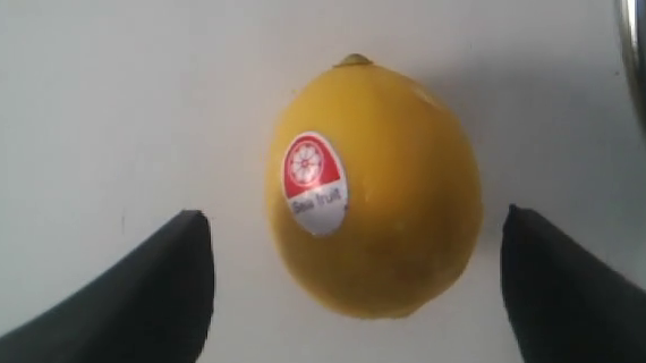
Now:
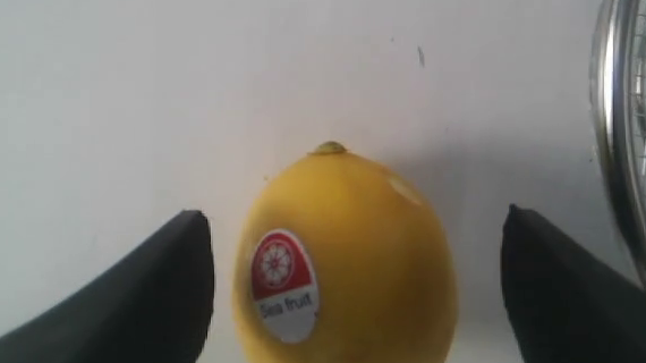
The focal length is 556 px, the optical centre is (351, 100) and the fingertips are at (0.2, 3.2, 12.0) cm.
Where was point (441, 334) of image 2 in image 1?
[466, 230]
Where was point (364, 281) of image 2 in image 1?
[390, 178]
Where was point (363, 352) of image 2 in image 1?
[390, 245]
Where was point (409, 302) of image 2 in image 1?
[435, 199]
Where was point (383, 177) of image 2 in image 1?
[407, 87]
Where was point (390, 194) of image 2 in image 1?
[414, 101]
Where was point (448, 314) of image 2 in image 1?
[473, 212]
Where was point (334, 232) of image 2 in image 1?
[361, 134]
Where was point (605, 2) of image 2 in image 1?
out of view
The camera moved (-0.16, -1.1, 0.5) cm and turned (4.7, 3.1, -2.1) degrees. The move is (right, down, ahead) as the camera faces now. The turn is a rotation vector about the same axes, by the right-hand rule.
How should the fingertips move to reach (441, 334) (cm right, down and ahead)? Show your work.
Same point in image 1: (466, 230)
Lens distortion: small
With the camera's turn undone = (466, 230) rotated by (-4.7, -3.1, 2.1) degrees = (431, 281)
Parallax in y = 281 - 334 = -53 px
Pixels from centre = 281 - 100 = 181 px
Depth = (focal length · move down - pixels from centre · move ahead) / parallax = (556 · (-1.1) - 181 · 0.5) / (-53) = (-611.6 - 90.5) / (-53) = -702.1 / (-53) = 13.2 cm
Right of the camera = (x - centre x) · depth / focal length = (441 - 351) · 13.2 / 556 = 2.1 cm
Down from the camera = (y - centre y) · depth / focal length = (334 - 100) · 13.2 / 556 = 5.6 cm
From the fingertips = (right, down, depth) - fingertips = (2.1, 5.6, 13.2) - (0.2, 3.2, 12.0) = (1.9, 2.4, 1.2) cm
If I closed now, would that point be between the fingertips? no
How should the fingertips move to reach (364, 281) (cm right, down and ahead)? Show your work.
Same point in image 1: (390, 178)
Lens distortion: small
With the camera's turn undone = (390, 178) rotated by (-4.7, -3.1, 2.1) degrees = (356, 226)
Parallax in y = 226 - 281 = -55 px
Pixels from centre = 226 - 100 = 126 px
Depth = (focal length · move down - pixels from centre · move ahead) / parallax = (556 · (-1.1) - 126 · 0.5) / (-55) = (-611.6 - 63) / (-55) = -674.6 / (-55) = 12.3 cm
Right of the camera = (x - centre x) · depth / focal length = (364 - 351) · 12.3 / 556 = 0.3 cm
Down from the camera = (y - centre y) · depth / focal length = (281 - 100) · 12.3 / 556 = 4.0 cm
From the fingertips = (right, down, depth) - fingertips = (0.3, 4.0, 12.3) - (0.2, 3.2, 12.0) = (0.1, 0.8, 0.3) cm
If I closed now, would that point be between the fingertips? yes
